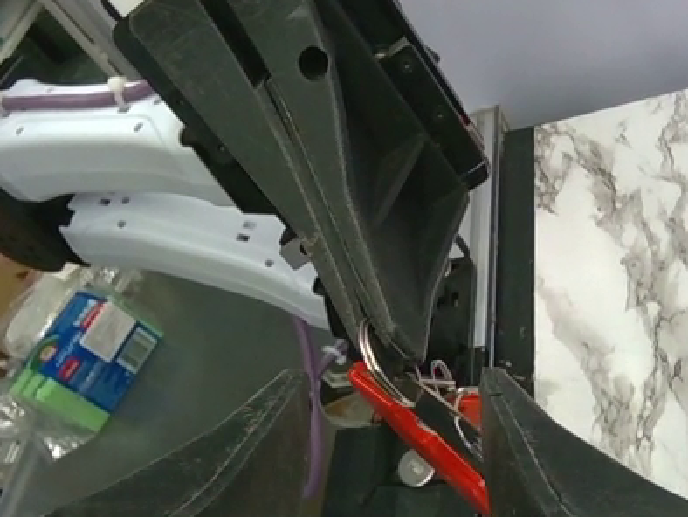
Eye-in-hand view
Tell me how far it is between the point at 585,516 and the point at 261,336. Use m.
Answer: 0.609 m
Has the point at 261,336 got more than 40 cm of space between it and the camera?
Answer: Yes
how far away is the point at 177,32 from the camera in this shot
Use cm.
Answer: 18.6 cm
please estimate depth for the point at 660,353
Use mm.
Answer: 458 mm
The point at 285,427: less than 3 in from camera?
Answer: No
